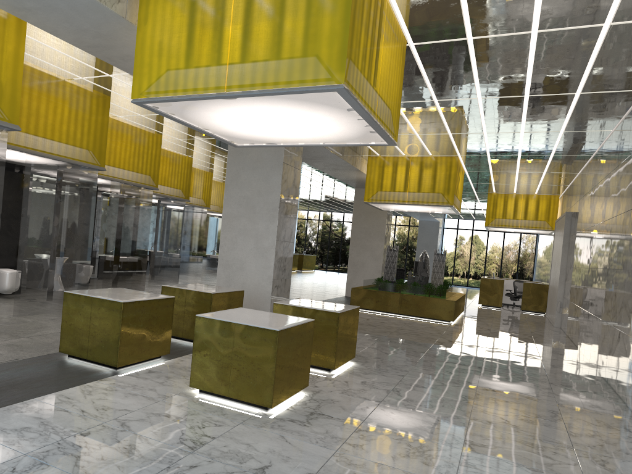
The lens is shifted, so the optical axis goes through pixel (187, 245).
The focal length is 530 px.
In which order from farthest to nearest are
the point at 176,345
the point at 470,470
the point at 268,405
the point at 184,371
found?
1. the point at 176,345
2. the point at 184,371
3. the point at 268,405
4. the point at 470,470

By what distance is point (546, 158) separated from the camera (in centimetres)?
1748

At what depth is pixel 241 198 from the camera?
14006 millimetres

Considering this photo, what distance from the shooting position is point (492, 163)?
1910 cm

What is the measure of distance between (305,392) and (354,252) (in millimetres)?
18915

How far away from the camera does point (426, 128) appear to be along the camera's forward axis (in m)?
14.9

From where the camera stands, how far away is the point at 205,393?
7.64 m

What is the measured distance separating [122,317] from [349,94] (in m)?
4.67

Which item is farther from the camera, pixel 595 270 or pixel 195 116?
pixel 595 270

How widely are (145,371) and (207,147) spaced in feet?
46.4

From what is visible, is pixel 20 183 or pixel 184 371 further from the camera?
pixel 20 183

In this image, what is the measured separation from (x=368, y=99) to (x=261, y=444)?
463 cm

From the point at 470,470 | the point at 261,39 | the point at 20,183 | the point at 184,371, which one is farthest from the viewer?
the point at 20,183

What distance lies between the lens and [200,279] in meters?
28.3

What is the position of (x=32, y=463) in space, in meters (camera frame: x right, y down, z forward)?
(-1.48, 2.07, 4.99)

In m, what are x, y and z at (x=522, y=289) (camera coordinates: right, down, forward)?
(17.69, 2.34, 27.87)

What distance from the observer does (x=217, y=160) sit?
24.5 meters

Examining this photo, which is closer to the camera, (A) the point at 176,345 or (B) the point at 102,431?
(B) the point at 102,431

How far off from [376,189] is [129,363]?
14389mm

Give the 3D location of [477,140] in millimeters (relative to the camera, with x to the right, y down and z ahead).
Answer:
(8651, -3123, 15727)

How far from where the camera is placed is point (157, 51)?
7393 millimetres

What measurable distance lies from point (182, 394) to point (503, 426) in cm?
456

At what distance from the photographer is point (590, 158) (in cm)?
1697
